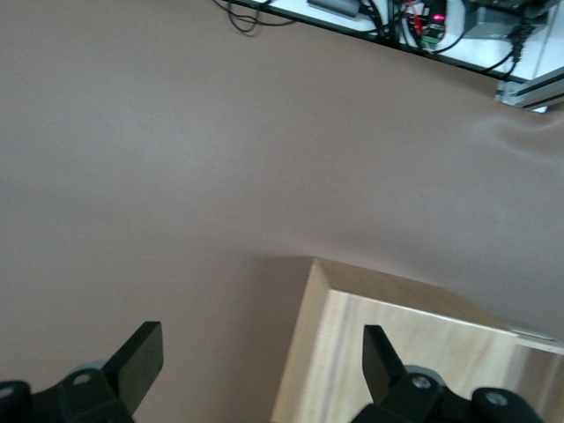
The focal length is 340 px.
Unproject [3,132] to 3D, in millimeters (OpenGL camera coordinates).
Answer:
(-527, 155, -634)

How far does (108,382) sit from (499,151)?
72.5 centimetres

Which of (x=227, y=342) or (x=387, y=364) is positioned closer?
(x=387, y=364)

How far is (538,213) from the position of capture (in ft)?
2.133

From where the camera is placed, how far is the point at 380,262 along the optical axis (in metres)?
0.655

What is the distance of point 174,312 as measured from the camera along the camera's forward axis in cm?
66.1

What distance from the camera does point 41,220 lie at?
0.647 m

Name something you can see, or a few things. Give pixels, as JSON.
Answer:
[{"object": "box", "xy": [396, 343]}]

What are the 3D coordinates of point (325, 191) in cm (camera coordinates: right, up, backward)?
(7.7, 4.4, -64.4)

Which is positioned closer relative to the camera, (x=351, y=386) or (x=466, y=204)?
(x=351, y=386)

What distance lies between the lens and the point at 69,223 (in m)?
0.648

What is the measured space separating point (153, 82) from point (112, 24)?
0.128m

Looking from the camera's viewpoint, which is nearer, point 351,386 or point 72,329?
point 351,386

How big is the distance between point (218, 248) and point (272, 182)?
0.163 metres

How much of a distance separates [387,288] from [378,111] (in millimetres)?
324

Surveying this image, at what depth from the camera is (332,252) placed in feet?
2.143

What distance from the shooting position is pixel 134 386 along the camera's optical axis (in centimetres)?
12.4

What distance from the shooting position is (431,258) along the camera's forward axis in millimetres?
655
